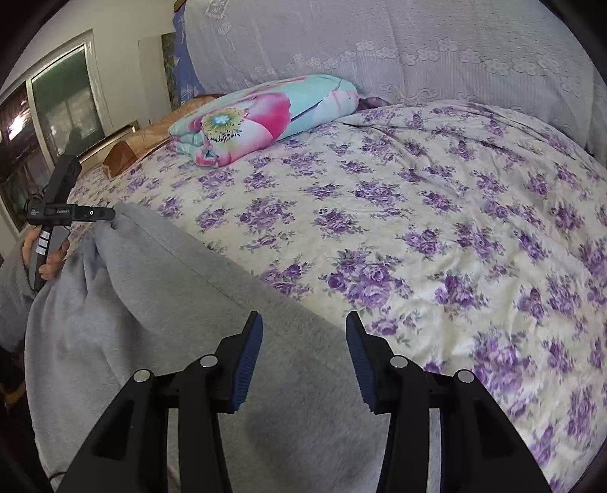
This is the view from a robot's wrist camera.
point (169, 280) distance from point (244, 291) (mm) ... 87
point (169, 280) depth estimate (mm) ... 210
point (320, 165) or point (186, 95) farther away ... point (186, 95)
distance camera to point (298, 256) (mm) ... 240
distance from camera to point (244, 291) (mm) ... 198
point (172, 344) distance from viewpoint (mm) ... 165
